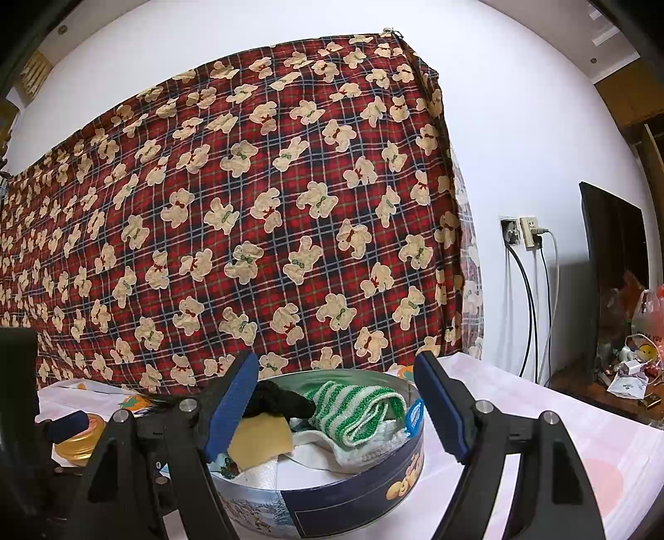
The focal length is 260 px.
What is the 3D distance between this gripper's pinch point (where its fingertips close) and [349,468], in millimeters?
137

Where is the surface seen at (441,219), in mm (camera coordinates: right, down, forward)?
(228, -143, 499)

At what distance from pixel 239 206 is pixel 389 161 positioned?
325 mm

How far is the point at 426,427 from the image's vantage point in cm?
28.5

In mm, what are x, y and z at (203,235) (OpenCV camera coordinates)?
(-245, -96, 427)

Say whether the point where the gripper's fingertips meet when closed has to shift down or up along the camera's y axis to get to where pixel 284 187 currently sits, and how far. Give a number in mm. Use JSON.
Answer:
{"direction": "up", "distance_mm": 216}

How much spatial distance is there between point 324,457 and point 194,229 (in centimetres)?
43.3

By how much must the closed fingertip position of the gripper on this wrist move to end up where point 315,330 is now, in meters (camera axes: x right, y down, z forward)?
(-0.039, 0.048, 0.351)

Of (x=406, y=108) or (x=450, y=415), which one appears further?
(x=406, y=108)

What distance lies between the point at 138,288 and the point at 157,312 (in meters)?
0.066

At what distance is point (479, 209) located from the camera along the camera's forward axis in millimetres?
547

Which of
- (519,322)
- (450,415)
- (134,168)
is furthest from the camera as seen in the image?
(519,322)

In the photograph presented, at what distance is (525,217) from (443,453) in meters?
0.667

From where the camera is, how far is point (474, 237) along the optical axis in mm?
476

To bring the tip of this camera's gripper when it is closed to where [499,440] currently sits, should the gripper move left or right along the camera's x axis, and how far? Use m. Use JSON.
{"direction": "right", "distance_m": 0.047}

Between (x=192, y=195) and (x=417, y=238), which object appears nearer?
(x=192, y=195)

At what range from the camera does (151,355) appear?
0.412m

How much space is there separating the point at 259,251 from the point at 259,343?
173 mm

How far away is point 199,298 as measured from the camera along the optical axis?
16.62 inches

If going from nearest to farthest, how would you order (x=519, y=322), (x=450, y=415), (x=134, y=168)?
(x=450, y=415) < (x=134, y=168) < (x=519, y=322)

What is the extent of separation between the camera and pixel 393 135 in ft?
1.655

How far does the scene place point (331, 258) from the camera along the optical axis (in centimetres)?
47.1

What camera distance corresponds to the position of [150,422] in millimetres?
60

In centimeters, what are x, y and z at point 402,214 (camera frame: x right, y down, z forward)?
(14.2, -15.0, 50.7)

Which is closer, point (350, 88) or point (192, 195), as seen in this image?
point (192, 195)

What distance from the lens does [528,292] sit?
0.478m

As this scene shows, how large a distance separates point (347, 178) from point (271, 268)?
8.75 inches
